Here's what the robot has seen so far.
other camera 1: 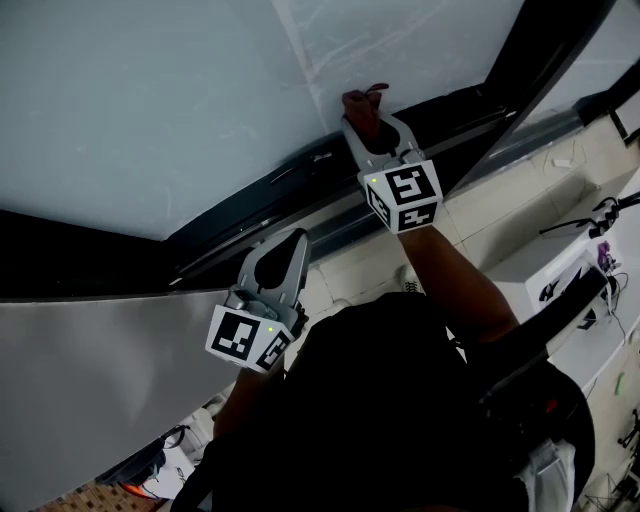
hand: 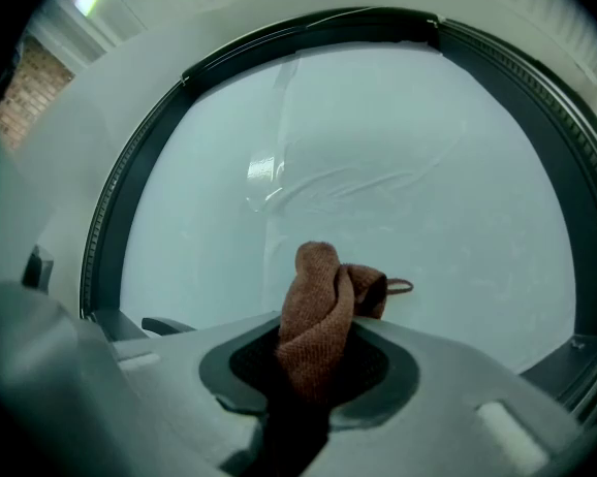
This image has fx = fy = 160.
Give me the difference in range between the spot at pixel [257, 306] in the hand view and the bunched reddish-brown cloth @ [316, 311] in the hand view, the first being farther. 0.057 m
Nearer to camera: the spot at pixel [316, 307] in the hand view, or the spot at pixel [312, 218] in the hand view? the spot at pixel [316, 307] in the hand view
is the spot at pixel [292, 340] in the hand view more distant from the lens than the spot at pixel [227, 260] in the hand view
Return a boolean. false
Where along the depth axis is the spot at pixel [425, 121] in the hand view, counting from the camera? 0.127 m
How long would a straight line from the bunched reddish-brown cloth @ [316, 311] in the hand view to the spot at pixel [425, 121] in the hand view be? 0.235 m
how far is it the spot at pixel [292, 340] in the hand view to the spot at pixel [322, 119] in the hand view 0.230 m
